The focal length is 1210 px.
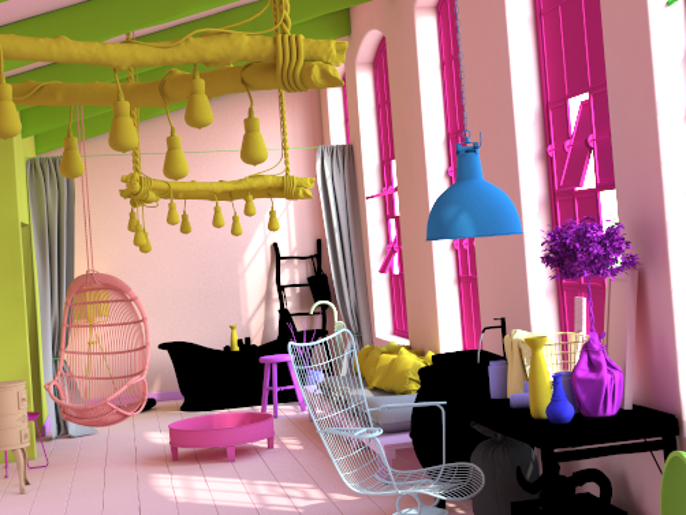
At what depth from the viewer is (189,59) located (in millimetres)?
4192

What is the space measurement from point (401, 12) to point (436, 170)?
4.76 ft

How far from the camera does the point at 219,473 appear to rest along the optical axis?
949 centimetres

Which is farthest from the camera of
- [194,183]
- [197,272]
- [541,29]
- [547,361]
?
[197,272]

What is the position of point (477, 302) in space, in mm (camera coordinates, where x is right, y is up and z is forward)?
(1057, -352, 9497)

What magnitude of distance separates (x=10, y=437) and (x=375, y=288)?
434cm

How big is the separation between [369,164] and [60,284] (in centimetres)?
333

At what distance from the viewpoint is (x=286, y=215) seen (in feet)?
47.8

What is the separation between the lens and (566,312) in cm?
757

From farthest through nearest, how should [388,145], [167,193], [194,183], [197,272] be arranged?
[197,272] → [388,145] → [167,193] → [194,183]

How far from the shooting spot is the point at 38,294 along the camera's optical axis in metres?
12.1

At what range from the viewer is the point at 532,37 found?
762cm

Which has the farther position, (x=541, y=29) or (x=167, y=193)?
(x=167, y=193)

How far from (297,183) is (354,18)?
303 centimetres

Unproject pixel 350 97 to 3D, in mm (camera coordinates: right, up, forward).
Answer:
(81, 1692, 12755)

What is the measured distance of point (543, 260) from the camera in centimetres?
576

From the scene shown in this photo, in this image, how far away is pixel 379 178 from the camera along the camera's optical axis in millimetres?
12467

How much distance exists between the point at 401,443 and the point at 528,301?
1.48 meters

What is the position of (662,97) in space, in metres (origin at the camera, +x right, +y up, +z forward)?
(1.49, 0.75, 5.59)

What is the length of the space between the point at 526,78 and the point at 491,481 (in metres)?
2.52

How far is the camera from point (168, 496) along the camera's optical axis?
8.77 m

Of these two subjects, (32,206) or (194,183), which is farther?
(32,206)
